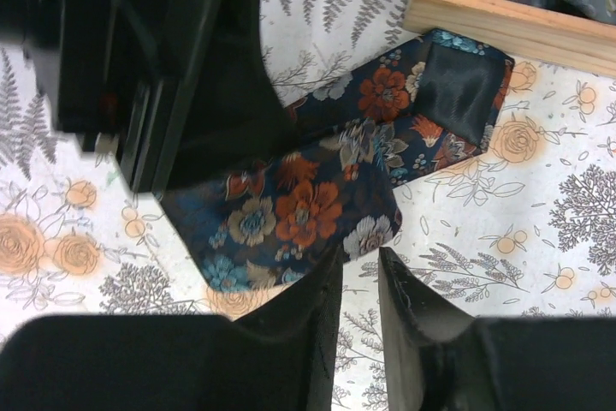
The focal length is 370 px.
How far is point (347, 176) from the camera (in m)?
0.171
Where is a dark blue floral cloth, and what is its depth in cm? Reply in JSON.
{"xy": [257, 220], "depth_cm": 17.1}
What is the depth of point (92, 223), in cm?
23.5
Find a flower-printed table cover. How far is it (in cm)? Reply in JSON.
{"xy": [564, 226], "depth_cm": 24.0}
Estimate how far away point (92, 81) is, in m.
0.112
